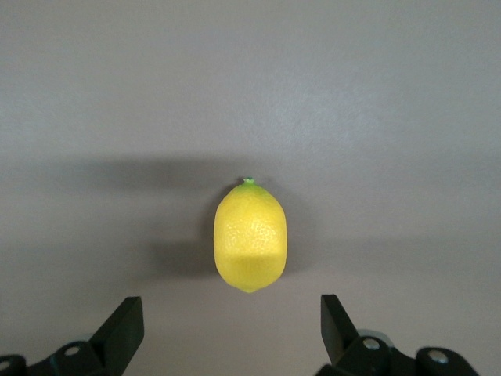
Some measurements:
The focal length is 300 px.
**How much is the width of the yellow lemon at x=249, y=222? I need it in cm.**
5.5

**Longest side of the yellow lemon at x=249, y=222 — how long? I need it in cm.**
9.4

